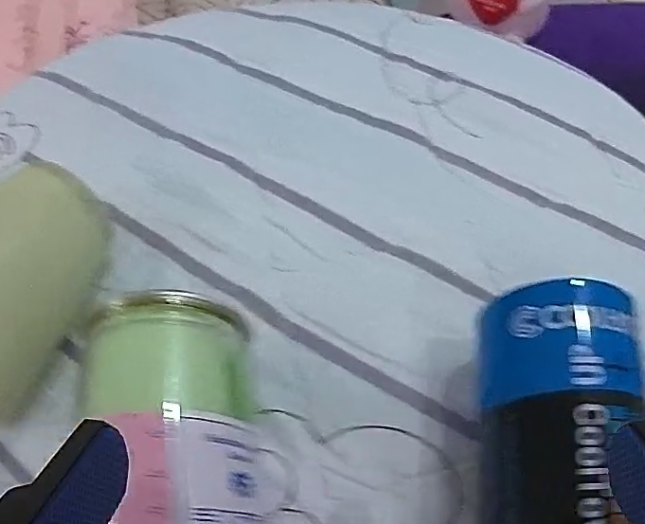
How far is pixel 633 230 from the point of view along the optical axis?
10.68 inches

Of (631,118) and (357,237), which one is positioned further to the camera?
(631,118)

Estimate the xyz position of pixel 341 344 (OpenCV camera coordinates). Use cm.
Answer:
(0.8, 3.5, 24.8)

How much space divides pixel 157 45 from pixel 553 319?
323 mm

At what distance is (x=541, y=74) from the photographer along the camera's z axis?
0.342m

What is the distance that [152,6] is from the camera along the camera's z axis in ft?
3.910

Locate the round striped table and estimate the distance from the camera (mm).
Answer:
[340, 136], 317 mm

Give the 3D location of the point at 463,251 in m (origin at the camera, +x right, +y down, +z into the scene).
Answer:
(0.067, -0.005, 0.271)

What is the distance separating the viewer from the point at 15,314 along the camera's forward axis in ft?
0.691

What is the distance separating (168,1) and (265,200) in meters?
1.111

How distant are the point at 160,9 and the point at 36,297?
1.152 m

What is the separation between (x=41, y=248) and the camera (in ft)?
0.732

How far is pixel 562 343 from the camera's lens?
173 mm

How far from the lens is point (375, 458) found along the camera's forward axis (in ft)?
0.718

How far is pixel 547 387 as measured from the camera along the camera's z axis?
0.168 metres

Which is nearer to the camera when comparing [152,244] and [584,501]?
[584,501]

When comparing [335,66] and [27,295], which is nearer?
[27,295]

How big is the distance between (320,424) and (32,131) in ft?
0.857
